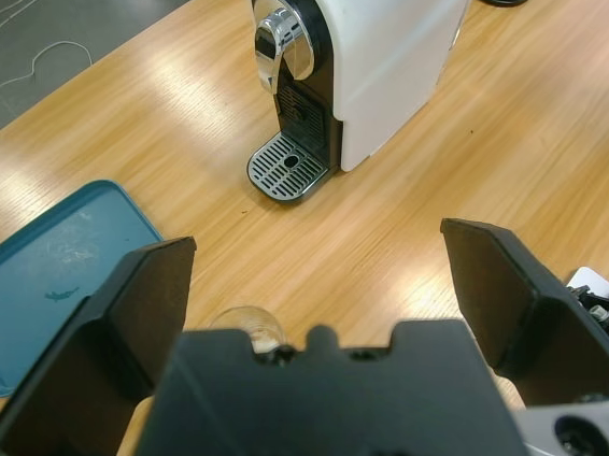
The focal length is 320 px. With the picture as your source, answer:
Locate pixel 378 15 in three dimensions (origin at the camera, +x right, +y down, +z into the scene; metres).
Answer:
(0.057, -0.161, 0.259)

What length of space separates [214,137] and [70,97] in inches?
9.28

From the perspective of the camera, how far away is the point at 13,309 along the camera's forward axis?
14.42 inches

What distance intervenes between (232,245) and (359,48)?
0.784 feet

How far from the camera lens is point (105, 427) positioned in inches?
2.80

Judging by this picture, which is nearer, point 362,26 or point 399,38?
point 362,26

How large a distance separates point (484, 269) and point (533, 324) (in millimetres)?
22

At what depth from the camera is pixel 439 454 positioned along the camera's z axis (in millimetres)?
37

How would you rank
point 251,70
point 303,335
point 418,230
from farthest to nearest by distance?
point 251,70 > point 418,230 > point 303,335

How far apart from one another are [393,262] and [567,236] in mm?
209

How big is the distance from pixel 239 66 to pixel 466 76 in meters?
0.330

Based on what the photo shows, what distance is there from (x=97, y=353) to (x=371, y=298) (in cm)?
30.5

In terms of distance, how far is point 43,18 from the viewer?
6.021 feet

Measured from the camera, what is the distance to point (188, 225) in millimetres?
400

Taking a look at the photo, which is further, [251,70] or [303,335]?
[251,70]

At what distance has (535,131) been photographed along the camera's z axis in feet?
1.399

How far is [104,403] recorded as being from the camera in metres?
0.073

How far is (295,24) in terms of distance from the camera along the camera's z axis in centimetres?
25.2

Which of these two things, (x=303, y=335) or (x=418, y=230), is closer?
(x=303, y=335)

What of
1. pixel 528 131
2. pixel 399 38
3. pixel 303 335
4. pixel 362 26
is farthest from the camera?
pixel 528 131

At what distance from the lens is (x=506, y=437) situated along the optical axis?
38mm

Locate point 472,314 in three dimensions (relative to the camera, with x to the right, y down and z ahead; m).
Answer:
(0.052, 0.027, 0.095)

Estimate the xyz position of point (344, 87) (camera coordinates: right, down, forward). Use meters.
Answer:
(0.035, -0.118, 0.283)
